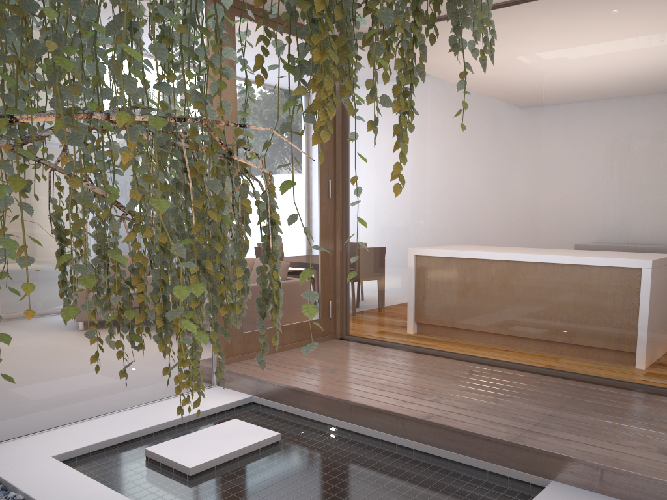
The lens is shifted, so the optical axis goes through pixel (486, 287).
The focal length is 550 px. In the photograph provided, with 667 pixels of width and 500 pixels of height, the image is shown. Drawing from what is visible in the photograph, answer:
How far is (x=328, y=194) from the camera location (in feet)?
14.7

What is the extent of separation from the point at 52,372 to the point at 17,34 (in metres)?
3.18

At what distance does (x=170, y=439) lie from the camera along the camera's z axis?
118 inches

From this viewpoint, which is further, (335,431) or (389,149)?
(389,149)

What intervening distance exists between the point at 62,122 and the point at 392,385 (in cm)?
301

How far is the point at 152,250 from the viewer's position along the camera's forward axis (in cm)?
143

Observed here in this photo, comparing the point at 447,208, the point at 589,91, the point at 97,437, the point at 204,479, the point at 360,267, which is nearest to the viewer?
the point at 204,479

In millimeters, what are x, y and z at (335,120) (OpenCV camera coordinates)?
(-1265, -1350, 4446)

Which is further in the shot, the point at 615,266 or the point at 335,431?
the point at 615,266

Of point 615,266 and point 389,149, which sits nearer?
point 615,266

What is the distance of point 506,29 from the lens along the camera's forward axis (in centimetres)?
365

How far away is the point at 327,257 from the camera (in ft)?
14.8

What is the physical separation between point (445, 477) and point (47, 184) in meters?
2.58

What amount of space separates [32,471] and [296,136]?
2.65 metres

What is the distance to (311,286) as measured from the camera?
4413 mm

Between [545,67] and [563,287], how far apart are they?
143 centimetres

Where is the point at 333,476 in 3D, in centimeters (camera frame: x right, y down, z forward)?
(-71, 90, 260)

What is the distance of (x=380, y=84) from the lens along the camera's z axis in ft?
14.0

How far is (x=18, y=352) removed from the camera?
2826mm

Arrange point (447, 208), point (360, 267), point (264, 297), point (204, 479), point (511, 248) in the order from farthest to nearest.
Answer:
point (360, 267), point (447, 208), point (511, 248), point (204, 479), point (264, 297)

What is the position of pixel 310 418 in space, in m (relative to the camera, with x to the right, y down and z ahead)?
(-1.06, 0.79, 3.31)

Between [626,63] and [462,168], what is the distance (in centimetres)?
129

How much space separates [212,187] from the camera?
1060 mm
